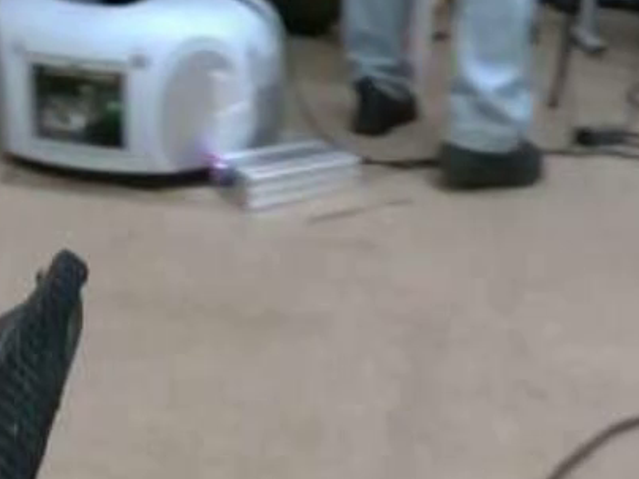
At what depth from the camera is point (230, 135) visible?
130.8 cm

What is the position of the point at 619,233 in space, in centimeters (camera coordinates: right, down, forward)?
(49.4, -0.7, 124.8)

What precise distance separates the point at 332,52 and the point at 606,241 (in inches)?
45.88

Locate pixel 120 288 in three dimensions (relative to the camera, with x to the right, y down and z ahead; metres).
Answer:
(-0.255, 0.050, 1.010)

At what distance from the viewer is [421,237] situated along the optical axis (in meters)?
1.195

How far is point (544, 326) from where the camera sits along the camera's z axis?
979 mm

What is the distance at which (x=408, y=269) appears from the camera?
1.096 m

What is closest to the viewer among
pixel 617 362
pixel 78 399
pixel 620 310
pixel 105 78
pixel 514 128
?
pixel 78 399

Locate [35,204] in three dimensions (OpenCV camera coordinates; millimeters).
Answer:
(-438, -38, 1223)

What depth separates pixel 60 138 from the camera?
4.187 ft

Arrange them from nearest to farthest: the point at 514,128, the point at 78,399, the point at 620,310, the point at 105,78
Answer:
the point at 78,399 → the point at 620,310 → the point at 105,78 → the point at 514,128

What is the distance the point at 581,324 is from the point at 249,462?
1.591ft

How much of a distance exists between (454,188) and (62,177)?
672 millimetres

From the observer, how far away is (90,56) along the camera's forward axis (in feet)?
4.033

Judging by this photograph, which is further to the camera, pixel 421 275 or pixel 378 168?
pixel 378 168

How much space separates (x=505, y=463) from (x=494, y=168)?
2.286 feet

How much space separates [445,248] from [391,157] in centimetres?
37.3

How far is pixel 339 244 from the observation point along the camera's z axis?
1.158 metres

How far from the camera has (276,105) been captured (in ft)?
4.637

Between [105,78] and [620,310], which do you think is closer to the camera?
[620,310]

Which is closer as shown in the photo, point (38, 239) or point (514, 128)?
point (38, 239)

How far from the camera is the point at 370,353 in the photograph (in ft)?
2.958

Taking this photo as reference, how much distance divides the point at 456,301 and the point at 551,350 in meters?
0.148
